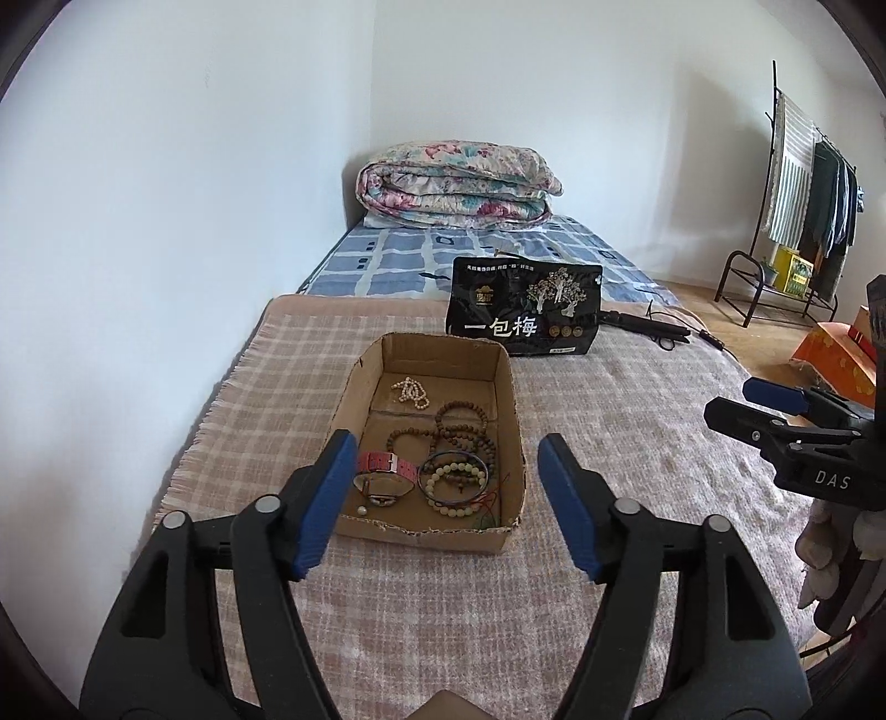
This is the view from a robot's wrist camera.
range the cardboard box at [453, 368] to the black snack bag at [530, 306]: 149 millimetres
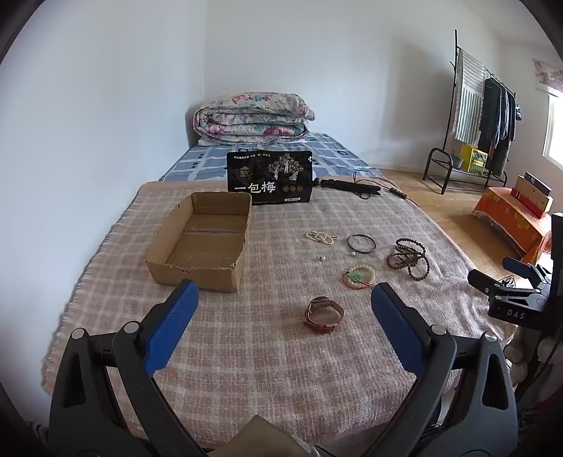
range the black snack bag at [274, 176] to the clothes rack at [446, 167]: 1854 millimetres
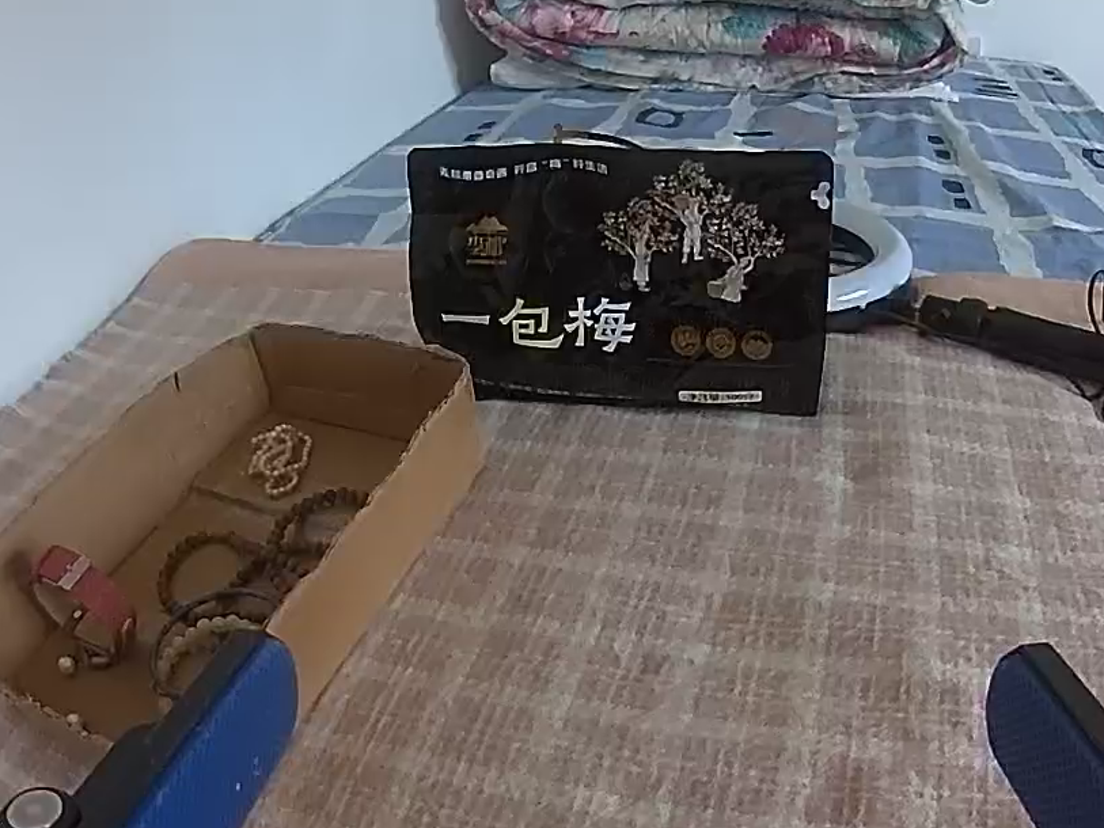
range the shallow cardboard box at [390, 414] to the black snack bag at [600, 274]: 141 millimetres
